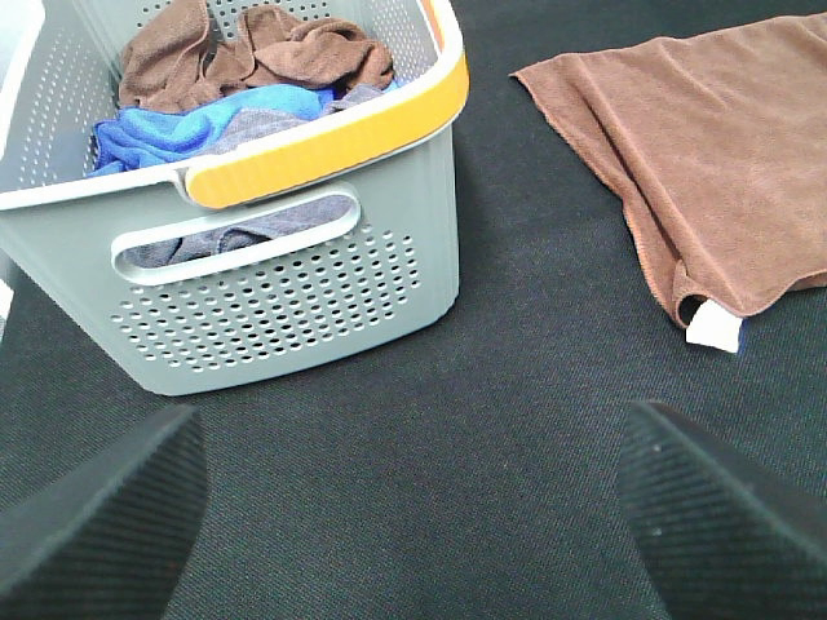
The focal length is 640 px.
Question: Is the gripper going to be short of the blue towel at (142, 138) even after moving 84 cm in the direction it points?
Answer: No

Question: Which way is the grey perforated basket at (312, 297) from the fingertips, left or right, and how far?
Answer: 5.4 cm to the left

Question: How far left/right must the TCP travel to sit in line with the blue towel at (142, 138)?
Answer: 19.3 cm to the left

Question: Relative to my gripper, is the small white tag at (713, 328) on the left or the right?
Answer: Right

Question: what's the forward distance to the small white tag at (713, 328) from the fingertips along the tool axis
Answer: About 25.3 cm

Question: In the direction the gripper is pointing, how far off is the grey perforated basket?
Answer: About 24.4 cm

